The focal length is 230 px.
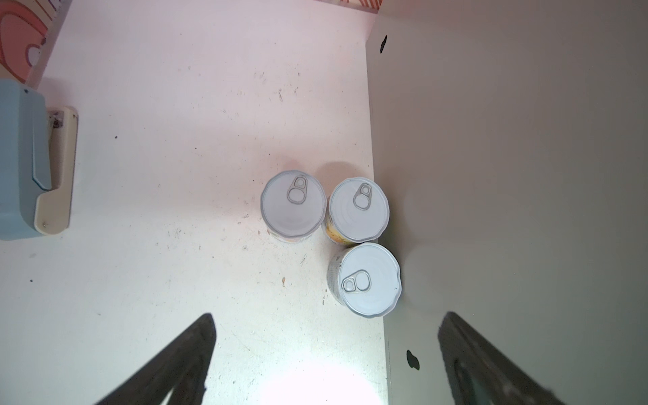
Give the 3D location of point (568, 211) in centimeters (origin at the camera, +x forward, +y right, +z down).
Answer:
(11.4, 12.2, 0.6)

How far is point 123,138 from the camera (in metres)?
0.298

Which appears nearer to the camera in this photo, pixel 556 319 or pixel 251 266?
pixel 556 319

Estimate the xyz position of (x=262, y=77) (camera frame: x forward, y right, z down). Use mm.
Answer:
(362, -102, -182)

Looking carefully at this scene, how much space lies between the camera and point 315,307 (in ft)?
0.946

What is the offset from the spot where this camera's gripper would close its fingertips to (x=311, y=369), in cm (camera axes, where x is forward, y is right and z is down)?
(17.6, -1.7, 13.9)

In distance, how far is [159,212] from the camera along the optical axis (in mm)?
283

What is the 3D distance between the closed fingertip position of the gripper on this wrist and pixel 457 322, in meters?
0.051

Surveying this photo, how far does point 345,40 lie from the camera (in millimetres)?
415

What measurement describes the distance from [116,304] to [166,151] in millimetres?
178

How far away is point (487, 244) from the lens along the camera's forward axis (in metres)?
0.156

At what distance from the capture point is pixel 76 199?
27.0 centimetres

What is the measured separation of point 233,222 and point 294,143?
0.449ft

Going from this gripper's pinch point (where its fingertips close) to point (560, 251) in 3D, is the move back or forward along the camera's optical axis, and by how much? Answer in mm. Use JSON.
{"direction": "forward", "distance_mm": 22}

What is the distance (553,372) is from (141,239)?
0.375 m

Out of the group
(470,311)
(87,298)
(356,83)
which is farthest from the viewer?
(356,83)

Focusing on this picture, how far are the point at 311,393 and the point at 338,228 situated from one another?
183 mm

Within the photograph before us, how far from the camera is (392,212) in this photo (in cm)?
28.7

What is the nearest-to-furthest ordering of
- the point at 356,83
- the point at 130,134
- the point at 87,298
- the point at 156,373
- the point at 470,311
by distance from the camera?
the point at 156,373
the point at 470,311
the point at 87,298
the point at 130,134
the point at 356,83

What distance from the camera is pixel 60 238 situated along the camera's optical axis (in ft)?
0.846

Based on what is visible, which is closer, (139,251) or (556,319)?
(556,319)

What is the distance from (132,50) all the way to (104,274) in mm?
295

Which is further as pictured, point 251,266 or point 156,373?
point 251,266

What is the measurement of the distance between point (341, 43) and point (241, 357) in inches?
18.74

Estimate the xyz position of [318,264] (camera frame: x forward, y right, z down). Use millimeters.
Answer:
(303, -10, 81)

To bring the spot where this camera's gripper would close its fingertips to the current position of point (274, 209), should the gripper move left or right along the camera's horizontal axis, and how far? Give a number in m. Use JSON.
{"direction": "left", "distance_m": 0.056}

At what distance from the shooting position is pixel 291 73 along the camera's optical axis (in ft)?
1.228
